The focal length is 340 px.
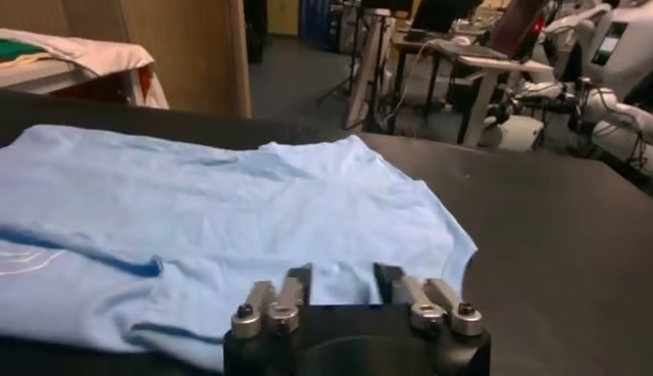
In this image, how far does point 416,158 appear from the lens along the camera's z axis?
1.612 ft

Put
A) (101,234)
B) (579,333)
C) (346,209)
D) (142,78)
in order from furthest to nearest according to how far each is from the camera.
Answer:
(142,78)
(346,209)
(101,234)
(579,333)

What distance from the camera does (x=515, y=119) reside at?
8.341 feet

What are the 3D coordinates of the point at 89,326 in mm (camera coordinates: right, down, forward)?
(-156, 86, 216)

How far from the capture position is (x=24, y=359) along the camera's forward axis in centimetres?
20.7

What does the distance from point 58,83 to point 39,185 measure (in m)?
0.660

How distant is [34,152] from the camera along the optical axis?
422mm

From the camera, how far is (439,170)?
1.534 ft

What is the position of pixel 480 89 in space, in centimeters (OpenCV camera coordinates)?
(67.1, -46.3, 148.2)

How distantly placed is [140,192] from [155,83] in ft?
3.292

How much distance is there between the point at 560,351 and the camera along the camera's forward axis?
0.785 ft

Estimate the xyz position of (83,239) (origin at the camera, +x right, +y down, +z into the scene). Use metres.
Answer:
(-0.203, 0.038, 0.275)

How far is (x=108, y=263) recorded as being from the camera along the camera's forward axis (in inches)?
10.33

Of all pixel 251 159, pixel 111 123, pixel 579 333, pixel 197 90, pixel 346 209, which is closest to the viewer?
pixel 579 333

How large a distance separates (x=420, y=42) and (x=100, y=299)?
2181mm

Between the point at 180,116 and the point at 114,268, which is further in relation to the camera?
the point at 180,116

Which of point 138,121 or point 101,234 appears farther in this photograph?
point 138,121

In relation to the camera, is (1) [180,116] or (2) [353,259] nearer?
(2) [353,259]

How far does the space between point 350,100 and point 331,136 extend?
92.72 inches

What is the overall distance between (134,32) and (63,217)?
1668 millimetres

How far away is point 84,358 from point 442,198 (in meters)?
0.364

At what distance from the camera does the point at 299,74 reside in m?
4.282

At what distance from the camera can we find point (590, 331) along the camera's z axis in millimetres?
256
